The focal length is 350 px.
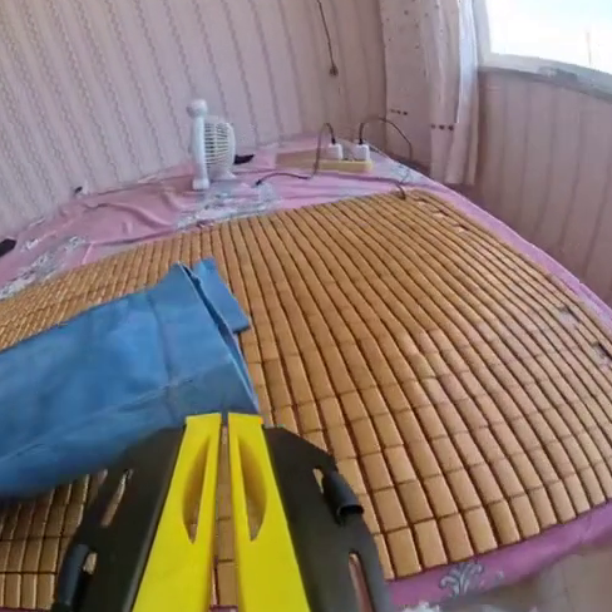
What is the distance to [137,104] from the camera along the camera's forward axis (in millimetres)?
1571

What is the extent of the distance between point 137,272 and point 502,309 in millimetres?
684

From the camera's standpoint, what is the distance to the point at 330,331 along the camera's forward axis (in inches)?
18.58

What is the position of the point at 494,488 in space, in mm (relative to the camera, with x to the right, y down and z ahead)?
(179, 146, 270)

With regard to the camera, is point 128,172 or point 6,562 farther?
point 128,172

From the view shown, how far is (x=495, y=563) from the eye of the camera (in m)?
0.232

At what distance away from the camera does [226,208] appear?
0.985m

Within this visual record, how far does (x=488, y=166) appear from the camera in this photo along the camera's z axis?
1406 millimetres

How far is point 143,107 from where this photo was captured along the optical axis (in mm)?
1589

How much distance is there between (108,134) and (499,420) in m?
2.020

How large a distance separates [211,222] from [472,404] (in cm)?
75.3

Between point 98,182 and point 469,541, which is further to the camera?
point 98,182

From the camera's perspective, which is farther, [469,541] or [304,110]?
[304,110]

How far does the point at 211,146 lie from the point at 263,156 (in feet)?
1.379

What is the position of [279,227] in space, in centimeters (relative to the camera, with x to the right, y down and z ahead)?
(-5.5, -17.6, 80.1)

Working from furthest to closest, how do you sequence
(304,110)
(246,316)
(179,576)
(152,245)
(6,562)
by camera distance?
(304,110), (152,245), (246,316), (6,562), (179,576)

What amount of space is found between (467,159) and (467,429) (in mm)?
1466

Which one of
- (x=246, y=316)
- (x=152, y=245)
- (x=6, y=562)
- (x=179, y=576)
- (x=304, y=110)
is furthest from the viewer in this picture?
(x=304, y=110)

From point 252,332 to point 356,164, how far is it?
85.7cm

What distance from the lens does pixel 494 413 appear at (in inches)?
13.48

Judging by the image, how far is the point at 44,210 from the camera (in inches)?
65.86

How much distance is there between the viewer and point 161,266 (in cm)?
71.9

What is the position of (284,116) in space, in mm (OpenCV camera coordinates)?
(-69, -1021, 1816)
